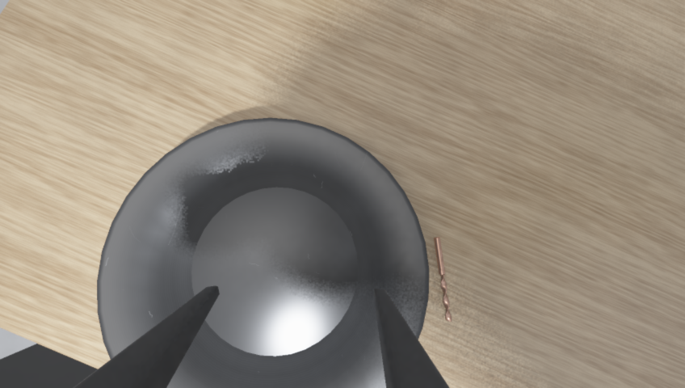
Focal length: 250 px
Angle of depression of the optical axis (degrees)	84°
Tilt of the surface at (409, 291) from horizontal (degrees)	30°
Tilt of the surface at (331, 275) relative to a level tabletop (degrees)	0°
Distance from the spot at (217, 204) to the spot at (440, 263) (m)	0.160m
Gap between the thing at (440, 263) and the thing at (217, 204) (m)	0.025m
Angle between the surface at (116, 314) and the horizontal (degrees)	30°
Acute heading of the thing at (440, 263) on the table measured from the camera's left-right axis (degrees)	84°
